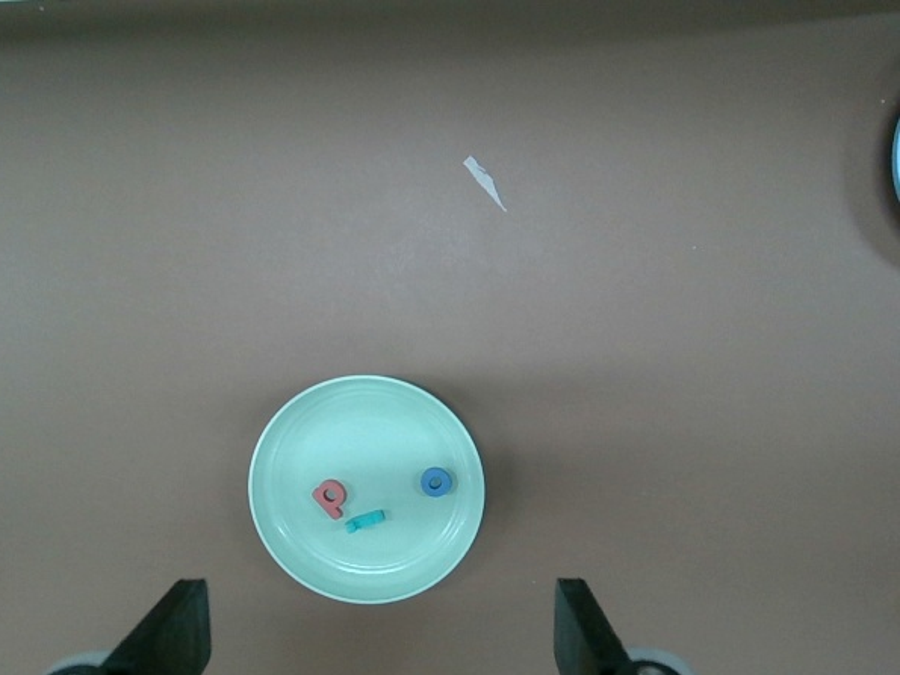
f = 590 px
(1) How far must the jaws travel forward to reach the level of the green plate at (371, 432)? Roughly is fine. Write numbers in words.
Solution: thirty-four centimetres
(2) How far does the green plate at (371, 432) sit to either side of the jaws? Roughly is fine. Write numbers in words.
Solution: three centimetres left
